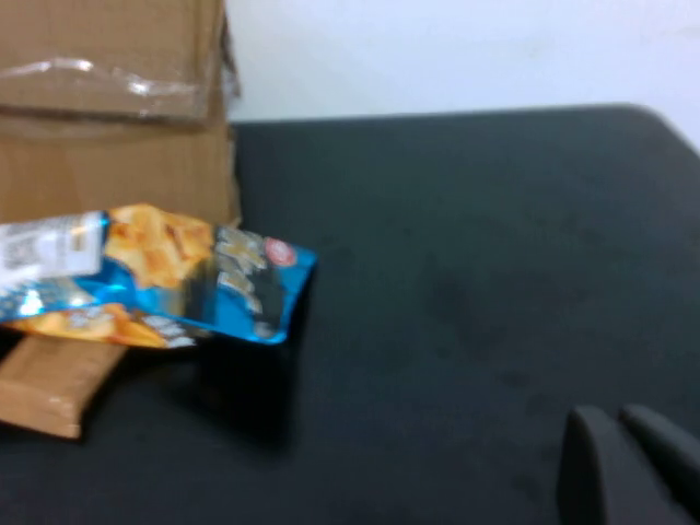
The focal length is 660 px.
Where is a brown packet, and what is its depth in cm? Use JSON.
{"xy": [51, 376], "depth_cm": 33.6}
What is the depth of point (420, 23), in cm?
59.2
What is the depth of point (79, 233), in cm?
34.6
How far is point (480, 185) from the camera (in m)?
0.533
